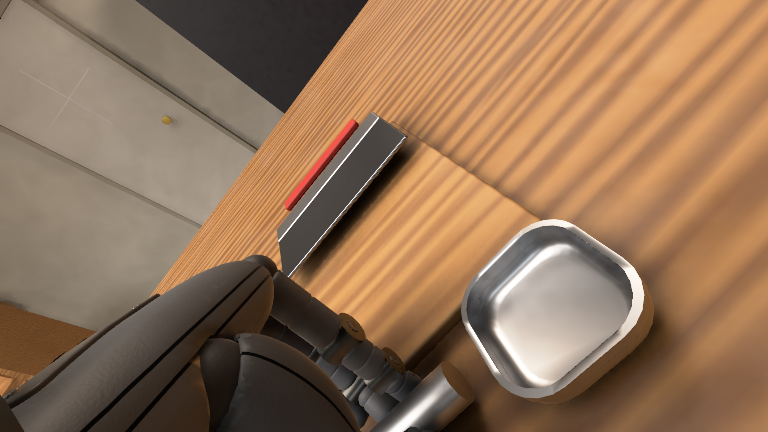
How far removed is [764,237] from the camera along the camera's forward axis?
94 mm

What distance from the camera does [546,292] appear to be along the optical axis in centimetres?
12.7

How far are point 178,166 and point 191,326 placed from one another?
3.777 metres

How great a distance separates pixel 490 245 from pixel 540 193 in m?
0.033

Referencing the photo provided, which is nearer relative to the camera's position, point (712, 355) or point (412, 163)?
point (712, 355)

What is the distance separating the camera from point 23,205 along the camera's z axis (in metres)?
3.084

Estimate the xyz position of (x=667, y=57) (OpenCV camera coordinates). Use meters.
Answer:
(0.114, -0.064, 0.143)

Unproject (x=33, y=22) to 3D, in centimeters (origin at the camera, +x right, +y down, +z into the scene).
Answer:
(-257.3, -142.0, 260.2)

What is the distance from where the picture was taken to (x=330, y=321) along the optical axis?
4.80 inches

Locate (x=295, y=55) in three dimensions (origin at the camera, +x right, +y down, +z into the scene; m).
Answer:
(-0.612, -1.109, 2.450)

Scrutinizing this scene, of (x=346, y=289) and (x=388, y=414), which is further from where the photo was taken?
(x=346, y=289)

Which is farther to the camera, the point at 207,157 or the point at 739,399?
the point at 207,157

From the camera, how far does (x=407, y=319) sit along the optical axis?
0.162 m

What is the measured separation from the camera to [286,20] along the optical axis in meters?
2.350

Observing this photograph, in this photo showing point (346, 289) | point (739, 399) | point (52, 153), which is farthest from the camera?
point (52, 153)

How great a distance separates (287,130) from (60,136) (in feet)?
11.322

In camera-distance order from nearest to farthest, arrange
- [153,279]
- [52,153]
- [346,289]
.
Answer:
[346,289]
[52,153]
[153,279]

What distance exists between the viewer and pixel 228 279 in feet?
0.306

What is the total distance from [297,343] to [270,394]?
0.219 ft

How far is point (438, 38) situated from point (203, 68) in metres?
3.460

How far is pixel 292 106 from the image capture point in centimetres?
67.6

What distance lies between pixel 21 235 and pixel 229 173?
72.58 inches

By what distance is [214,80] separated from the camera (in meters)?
3.208
